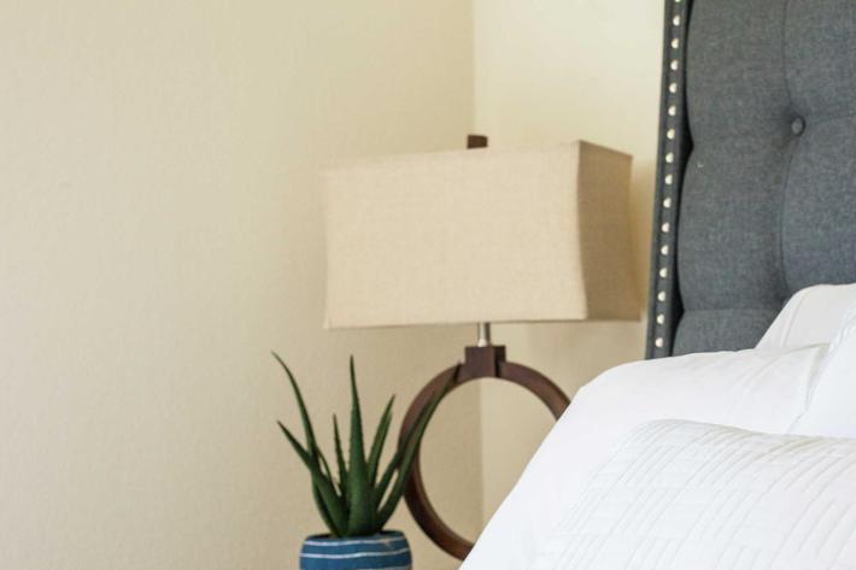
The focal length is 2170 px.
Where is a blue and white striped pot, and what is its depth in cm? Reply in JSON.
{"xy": [358, 563], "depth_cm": 261.8}
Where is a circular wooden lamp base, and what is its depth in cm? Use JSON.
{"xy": [446, 383], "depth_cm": 285.8}
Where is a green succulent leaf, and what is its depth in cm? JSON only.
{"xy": [308, 444], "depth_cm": 270.9}
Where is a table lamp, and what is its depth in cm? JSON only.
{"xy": [480, 259], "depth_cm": 272.6}
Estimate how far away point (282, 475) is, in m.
3.017
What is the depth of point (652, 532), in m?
1.748
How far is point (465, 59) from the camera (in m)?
3.207
